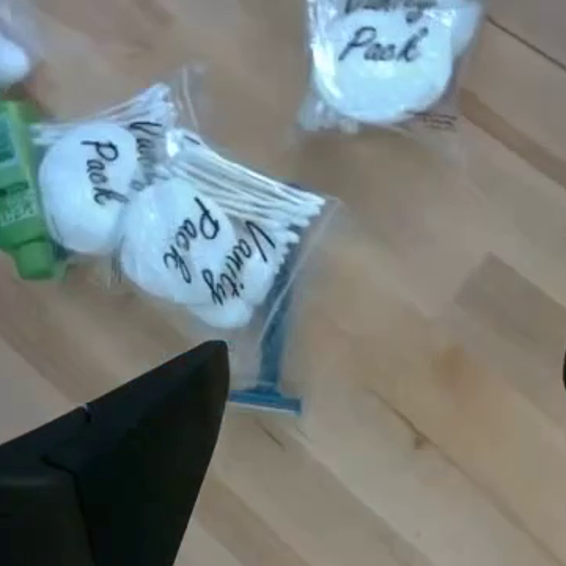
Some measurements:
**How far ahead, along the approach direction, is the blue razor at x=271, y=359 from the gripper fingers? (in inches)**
The blue razor at x=271, y=359: 5.4 inches.

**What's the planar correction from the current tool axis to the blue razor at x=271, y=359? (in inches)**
The gripper should go 2.2 inches left and 2.9 inches down.

